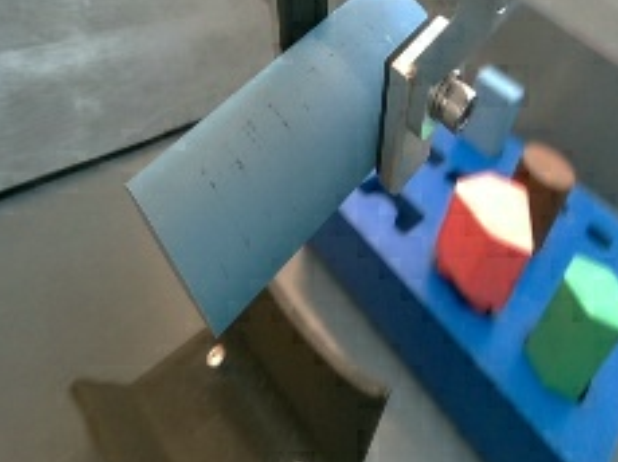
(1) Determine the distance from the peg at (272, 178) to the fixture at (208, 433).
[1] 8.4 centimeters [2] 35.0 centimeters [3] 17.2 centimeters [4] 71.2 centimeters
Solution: 3
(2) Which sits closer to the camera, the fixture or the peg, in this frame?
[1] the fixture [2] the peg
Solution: 2
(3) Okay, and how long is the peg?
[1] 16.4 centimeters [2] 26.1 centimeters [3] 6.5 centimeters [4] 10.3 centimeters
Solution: 4
